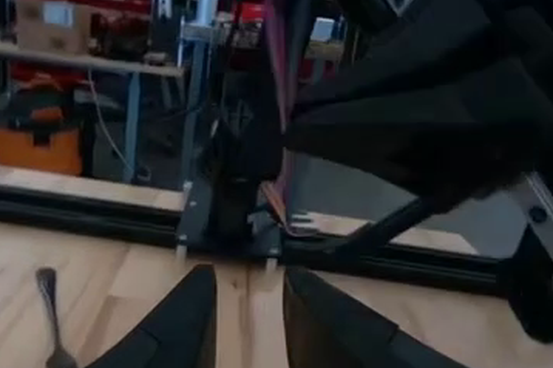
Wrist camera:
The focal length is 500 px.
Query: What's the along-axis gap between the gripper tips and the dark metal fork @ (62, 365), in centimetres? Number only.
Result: 23.1
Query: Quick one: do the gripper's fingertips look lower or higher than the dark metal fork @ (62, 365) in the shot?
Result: higher
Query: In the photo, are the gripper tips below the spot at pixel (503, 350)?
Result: no
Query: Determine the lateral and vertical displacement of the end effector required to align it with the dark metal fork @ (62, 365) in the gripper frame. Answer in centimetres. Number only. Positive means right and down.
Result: (-13.2, 19.7)
